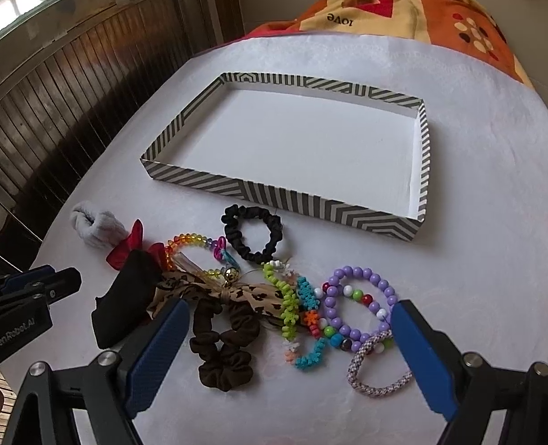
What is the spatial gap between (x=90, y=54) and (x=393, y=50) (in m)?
0.579

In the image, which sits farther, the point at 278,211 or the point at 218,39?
the point at 218,39

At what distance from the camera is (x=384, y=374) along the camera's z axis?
0.186 metres

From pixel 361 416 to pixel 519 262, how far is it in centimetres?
23.9

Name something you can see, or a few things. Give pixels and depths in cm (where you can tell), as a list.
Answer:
- black scrunchie (252, 233): 27.6 cm
- leopard-print bow (233, 293): 22.0 cm
- brown scrunchie (222, 345): 20.8 cm
- rainbow bead bracelet (192, 242)
- purple bead bracelet (360, 307)
- woven lilac bangle (376, 367)

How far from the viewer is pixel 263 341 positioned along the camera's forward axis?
0.215 meters

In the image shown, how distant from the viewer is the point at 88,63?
38.7cm

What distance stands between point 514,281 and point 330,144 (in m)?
0.279

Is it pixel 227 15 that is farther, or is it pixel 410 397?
pixel 227 15

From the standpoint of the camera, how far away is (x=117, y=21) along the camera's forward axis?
0.397 meters

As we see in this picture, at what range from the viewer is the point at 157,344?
0.270 ft

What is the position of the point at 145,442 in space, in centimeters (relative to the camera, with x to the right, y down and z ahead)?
(-11.9, 19.6, 16.7)

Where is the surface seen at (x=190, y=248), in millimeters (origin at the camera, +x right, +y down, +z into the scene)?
(-86, 26, 273)

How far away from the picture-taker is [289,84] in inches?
15.70

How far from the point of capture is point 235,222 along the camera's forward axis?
0.904 ft

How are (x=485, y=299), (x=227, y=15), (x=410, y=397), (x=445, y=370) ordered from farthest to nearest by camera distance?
(x=227, y=15), (x=485, y=299), (x=410, y=397), (x=445, y=370)

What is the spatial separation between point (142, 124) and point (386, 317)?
0.465 m

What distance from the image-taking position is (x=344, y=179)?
0.987 feet
